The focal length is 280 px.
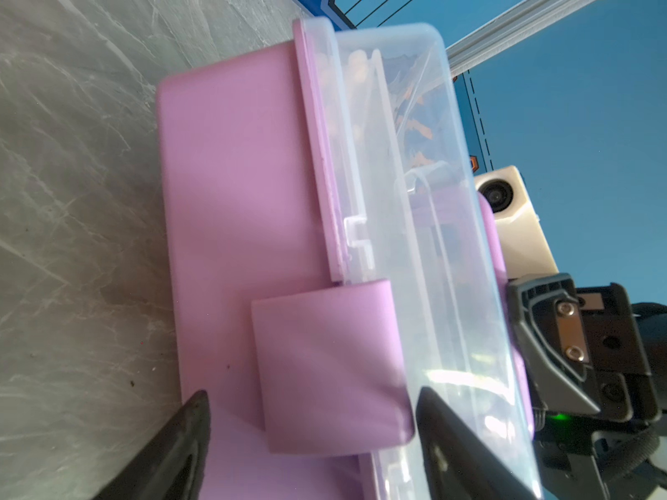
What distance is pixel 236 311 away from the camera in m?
0.10

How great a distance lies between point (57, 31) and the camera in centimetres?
15.2

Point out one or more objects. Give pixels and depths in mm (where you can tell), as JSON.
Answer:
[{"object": "lilac latch", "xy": [326, 368], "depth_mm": 91}, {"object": "case", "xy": [235, 195], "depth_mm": 105}, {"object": "clear lid", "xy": [422, 173]}]

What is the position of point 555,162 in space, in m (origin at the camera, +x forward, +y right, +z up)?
(0.571, 0.426, 0.160)

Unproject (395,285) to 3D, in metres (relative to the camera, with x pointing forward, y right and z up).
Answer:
(0.108, 0.023, -0.012)

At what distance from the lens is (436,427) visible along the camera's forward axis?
0.08 meters

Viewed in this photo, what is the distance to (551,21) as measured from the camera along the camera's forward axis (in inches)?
21.73

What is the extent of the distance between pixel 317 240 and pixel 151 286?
132 mm

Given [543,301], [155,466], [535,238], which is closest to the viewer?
[155,466]

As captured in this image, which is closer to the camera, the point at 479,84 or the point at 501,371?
the point at 501,371

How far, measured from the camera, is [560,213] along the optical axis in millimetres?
572

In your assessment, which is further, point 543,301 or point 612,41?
point 612,41

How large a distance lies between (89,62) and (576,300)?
1.031 feet

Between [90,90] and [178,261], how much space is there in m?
0.14

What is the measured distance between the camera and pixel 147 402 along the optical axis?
159 millimetres

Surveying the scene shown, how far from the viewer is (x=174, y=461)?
0.225 ft

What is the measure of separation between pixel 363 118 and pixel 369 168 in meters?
0.02

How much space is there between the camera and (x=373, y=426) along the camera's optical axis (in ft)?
0.29
